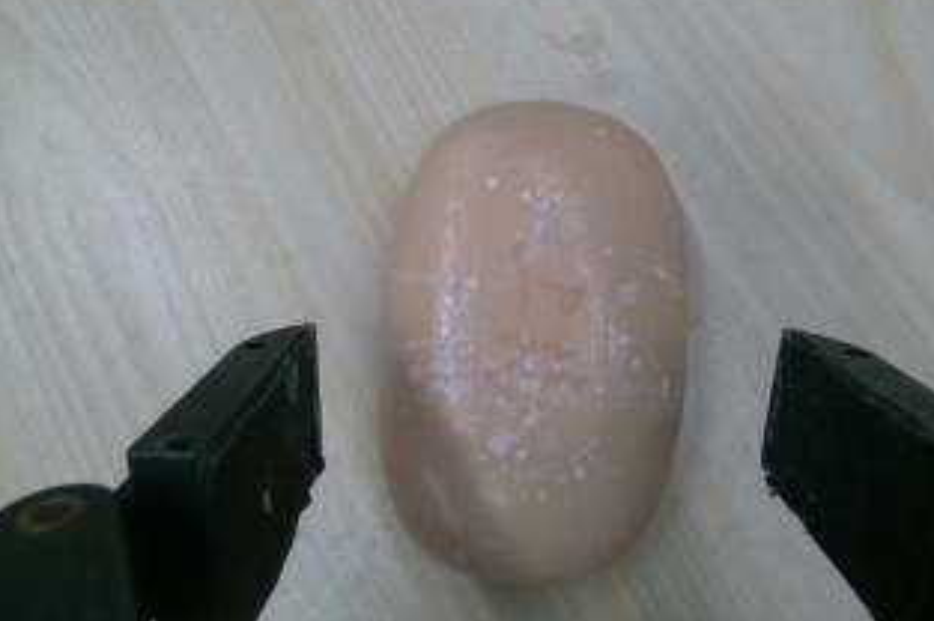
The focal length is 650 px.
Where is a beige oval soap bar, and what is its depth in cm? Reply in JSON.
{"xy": [535, 291], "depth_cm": 11.3}
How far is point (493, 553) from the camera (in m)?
0.112
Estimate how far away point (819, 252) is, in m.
0.143
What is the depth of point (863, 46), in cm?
14.8
